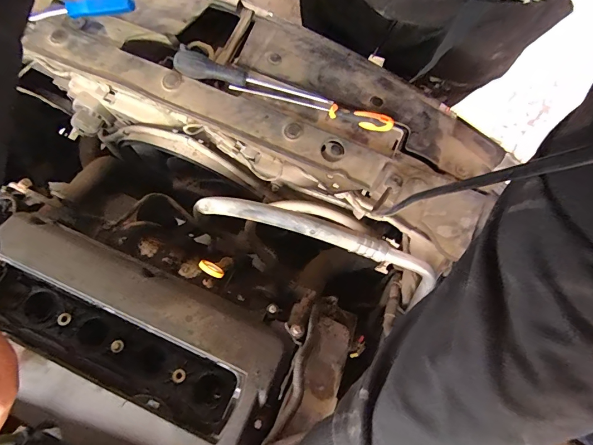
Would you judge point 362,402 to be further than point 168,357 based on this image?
No

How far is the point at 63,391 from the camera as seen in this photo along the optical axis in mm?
389

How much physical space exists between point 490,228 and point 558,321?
68 millimetres

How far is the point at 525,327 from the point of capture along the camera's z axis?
0.741 ft

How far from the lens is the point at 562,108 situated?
147.3 centimetres

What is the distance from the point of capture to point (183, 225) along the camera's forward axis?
3.263 feet

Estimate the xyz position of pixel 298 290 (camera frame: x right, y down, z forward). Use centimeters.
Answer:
(0.2, 12.5, 69.1)

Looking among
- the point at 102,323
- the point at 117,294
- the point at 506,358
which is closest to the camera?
the point at 506,358

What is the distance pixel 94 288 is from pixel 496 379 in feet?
1.37

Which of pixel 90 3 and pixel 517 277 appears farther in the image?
pixel 90 3

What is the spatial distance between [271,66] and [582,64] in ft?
5.06

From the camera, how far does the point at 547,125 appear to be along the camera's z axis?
1.43 meters

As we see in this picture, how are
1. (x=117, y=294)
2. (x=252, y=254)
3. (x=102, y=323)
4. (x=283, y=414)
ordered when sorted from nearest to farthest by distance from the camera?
(x=283, y=414) < (x=117, y=294) < (x=102, y=323) < (x=252, y=254)

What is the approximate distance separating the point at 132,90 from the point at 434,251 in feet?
1.60

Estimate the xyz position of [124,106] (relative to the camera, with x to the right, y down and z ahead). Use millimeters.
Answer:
(-310, -209, 651)

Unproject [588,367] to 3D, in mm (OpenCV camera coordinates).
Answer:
(151, 76, 204)

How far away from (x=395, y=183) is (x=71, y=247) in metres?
0.43

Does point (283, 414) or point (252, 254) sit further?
point (252, 254)

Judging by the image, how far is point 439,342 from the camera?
0.27 meters

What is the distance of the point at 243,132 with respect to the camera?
50.6 centimetres

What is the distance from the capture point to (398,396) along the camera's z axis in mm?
273

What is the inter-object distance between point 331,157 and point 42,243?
390mm

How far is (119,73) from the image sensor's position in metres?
0.53
